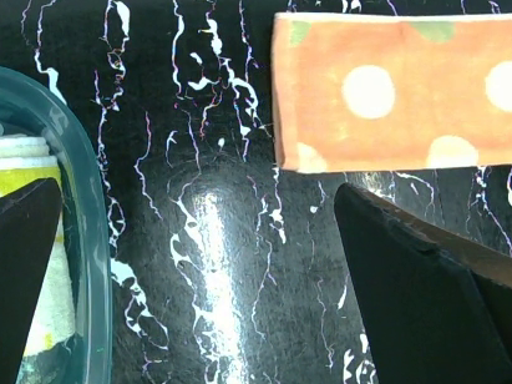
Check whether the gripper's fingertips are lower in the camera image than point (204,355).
no
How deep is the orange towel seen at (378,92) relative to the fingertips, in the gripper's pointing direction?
about 0.200 m
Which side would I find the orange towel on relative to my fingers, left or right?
right
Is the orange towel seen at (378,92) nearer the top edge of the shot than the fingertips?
yes
